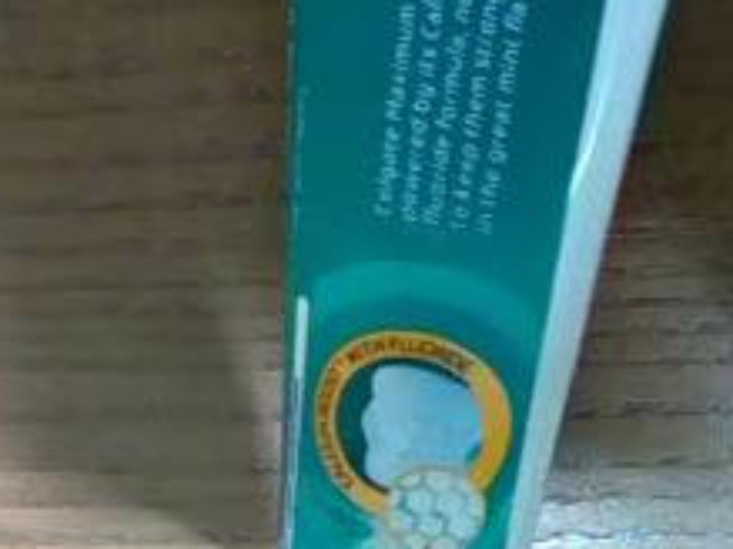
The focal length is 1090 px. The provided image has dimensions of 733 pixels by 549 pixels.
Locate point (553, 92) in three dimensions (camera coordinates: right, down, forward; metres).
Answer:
(0.012, -0.012, 0.070)

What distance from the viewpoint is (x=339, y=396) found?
8.0cm

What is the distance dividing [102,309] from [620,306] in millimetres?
47

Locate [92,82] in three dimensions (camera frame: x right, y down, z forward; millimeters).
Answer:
(-22, -16, 96)

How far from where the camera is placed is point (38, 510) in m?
0.115

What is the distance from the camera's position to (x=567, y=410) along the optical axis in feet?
0.324

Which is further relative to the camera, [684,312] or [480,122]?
[684,312]

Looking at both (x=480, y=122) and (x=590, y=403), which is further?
(x=590, y=403)

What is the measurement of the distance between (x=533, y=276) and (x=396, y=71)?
0.054 feet

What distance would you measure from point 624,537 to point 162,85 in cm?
5.9

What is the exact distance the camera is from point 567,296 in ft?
0.248

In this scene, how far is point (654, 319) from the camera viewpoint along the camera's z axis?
3.69 inches

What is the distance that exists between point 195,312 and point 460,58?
0.043m

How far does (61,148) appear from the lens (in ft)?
0.324

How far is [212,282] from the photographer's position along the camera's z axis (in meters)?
0.101

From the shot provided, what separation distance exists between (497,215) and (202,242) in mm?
35

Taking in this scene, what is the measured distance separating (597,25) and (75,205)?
0.052 meters

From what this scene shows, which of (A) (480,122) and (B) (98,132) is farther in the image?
(B) (98,132)

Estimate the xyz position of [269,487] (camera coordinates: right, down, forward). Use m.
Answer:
(-0.009, 0.021, 0.109)

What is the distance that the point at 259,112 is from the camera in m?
0.094

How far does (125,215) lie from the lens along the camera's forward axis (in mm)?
100
